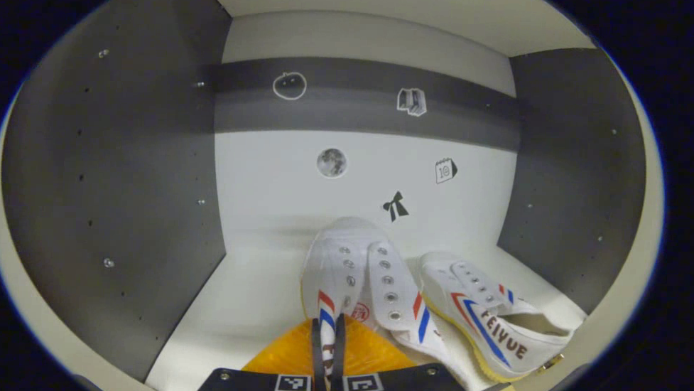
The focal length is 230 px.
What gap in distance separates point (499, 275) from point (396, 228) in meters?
0.218

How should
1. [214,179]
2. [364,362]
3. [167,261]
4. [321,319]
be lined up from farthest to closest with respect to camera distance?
[214,179]
[167,261]
[321,319]
[364,362]

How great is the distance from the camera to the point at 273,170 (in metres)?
0.330

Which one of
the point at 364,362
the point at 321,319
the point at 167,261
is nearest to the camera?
the point at 364,362

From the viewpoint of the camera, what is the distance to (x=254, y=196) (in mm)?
336

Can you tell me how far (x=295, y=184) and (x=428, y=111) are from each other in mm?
252

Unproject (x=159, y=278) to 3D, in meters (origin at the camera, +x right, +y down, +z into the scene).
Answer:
(-0.184, 0.092, 0.154)

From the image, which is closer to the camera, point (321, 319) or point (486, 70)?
point (321, 319)

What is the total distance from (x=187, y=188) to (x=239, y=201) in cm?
11.3

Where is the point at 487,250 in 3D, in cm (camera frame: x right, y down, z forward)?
(29.9, 12.5, 40.0)

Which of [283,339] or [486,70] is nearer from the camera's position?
[283,339]

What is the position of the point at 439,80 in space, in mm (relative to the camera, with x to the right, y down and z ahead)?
(160, -220, 317)

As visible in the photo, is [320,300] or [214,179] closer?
[320,300]

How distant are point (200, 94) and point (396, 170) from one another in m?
0.314

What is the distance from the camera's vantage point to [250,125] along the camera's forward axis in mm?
304

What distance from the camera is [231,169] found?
0.319 meters

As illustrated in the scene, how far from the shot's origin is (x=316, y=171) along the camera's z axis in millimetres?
338

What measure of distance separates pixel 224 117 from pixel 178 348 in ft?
1.164

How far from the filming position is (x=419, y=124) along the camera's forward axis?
0.336m

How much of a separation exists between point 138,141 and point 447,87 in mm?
429

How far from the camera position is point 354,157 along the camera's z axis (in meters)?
0.339

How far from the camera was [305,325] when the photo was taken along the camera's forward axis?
0.357 feet

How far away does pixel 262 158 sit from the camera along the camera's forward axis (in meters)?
0.322
